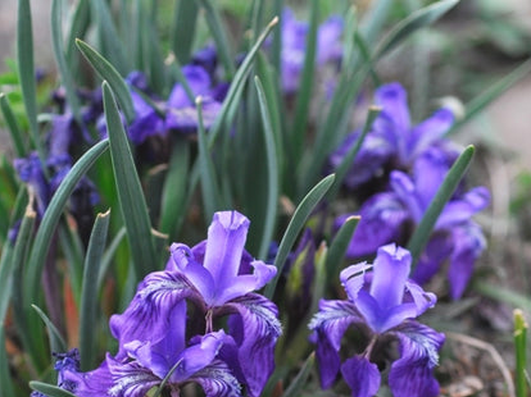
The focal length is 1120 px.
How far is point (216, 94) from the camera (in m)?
0.324
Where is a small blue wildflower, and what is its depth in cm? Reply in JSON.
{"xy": [379, 324], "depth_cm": 28.0}
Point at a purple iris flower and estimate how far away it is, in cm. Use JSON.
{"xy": [150, 374], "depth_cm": 26.7}
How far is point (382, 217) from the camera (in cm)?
32.3
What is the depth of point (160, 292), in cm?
26.5
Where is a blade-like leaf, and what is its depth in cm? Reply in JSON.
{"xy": [128, 194], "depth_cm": 28.0}
